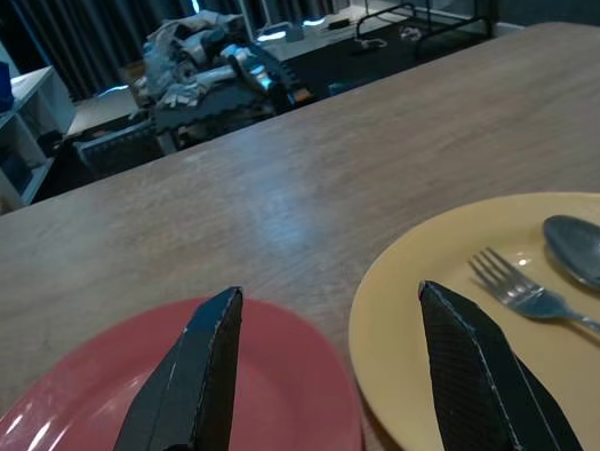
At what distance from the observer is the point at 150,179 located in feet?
1.752

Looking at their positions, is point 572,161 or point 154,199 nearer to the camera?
point 572,161

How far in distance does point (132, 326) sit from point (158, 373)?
0.242 meters

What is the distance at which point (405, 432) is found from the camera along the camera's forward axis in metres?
0.190

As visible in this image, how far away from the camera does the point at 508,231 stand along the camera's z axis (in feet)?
0.928

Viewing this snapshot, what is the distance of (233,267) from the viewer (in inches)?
13.89

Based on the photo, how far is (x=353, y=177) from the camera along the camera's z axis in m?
0.419

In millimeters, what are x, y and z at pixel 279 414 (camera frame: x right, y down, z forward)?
(-9, 89, 218)

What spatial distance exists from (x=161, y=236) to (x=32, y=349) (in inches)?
5.45

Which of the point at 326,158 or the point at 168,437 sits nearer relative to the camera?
the point at 168,437

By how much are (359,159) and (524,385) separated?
1.254 feet

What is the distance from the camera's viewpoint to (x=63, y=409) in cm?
25.5

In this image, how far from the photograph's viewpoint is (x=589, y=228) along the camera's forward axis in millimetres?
259

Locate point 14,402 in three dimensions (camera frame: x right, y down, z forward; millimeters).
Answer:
(-181, 112, 293)

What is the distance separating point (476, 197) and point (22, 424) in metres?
0.323

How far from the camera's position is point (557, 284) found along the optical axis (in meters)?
0.248

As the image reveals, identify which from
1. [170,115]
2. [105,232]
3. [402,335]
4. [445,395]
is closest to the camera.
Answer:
[445,395]
